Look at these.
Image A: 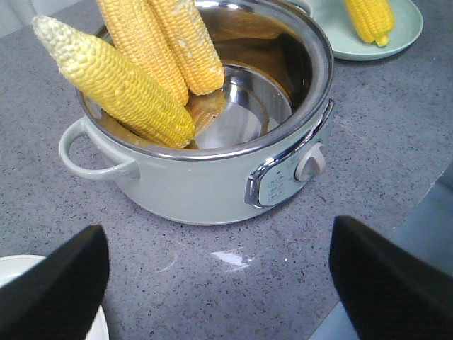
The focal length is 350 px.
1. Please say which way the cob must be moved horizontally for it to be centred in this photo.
right
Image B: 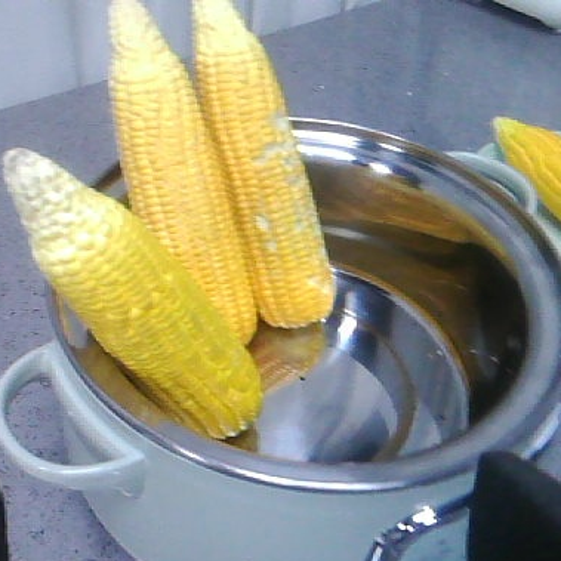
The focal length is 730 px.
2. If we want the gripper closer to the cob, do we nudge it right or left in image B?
left
